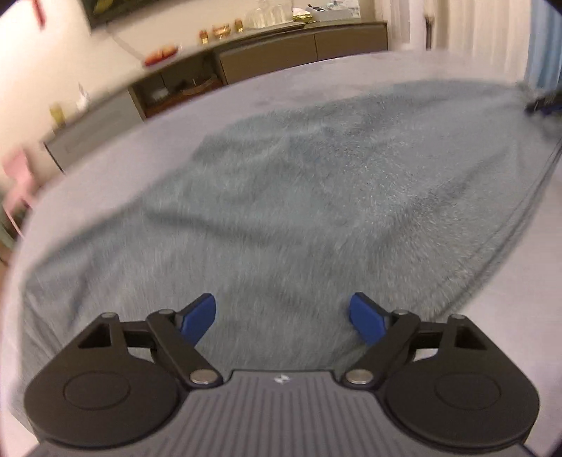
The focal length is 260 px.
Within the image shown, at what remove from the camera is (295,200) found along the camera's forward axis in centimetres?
22.4

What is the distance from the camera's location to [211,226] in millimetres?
221

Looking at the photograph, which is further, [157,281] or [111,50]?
[111,50]

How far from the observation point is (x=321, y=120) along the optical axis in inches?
12.12

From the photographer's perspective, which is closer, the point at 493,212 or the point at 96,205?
the point at 493,212

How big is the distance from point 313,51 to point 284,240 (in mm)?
1559

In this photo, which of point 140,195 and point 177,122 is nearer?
point 140,195

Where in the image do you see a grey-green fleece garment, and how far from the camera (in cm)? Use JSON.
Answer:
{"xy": [299, 196], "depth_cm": 22.6}

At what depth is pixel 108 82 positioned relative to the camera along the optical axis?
1155mm

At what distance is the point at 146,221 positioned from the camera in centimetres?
24.1

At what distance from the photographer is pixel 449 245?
17.2cm

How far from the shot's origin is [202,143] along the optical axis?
318 mm

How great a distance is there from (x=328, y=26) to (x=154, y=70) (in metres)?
1.035

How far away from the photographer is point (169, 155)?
0.318 meters

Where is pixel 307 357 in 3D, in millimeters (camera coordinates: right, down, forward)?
(15, 70, 144)

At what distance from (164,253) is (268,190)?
10.9cm

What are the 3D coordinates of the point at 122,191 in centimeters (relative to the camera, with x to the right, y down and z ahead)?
(-20.8, -6.1, 29.1)

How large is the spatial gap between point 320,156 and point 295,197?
2.54 inches
